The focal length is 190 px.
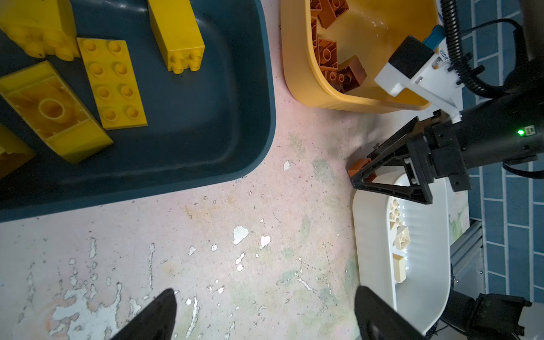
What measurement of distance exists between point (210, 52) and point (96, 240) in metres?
0.20

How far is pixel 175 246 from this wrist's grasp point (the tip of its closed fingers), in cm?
13.4

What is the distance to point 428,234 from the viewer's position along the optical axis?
344mm

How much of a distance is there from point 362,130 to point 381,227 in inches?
5.81

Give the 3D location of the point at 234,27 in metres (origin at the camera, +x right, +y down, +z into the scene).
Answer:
(-0.030, -0.138, 0.183)

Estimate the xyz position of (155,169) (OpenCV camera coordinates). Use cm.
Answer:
(-10.3, -1.1, 17.9)

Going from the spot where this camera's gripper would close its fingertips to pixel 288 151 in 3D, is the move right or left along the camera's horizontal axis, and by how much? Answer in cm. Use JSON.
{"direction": "right", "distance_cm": 3.0}

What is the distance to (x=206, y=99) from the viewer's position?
0.20m

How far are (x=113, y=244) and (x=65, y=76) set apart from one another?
0.13m

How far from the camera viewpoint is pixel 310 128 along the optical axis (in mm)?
265

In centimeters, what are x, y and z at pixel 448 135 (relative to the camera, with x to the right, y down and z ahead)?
(16.0, -3.9, 16.7)

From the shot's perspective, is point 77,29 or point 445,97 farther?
point 445,97

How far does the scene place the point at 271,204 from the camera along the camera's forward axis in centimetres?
24.2

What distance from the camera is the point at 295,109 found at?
0.826 feet

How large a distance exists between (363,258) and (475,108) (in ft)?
0.71

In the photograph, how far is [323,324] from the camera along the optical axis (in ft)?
0.97

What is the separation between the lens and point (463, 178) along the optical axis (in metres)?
0.17

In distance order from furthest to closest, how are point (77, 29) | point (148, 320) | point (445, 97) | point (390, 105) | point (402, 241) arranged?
point (402, 241), point (390, 105), point (445, 97), point (77, 29), point (148, 320)

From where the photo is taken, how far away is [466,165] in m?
0.17

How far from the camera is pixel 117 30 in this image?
163 mm

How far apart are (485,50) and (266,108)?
644 millimetres

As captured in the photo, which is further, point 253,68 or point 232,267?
point 232,267

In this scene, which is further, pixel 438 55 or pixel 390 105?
pixel 390 105

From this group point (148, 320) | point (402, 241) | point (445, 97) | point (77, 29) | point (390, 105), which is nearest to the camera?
point (148, 320)

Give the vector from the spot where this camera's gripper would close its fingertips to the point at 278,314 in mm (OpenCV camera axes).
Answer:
(18, 113, 161)

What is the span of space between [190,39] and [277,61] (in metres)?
0.11

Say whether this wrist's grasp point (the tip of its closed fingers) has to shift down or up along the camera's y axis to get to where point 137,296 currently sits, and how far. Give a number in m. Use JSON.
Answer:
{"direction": "down", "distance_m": 0.049}
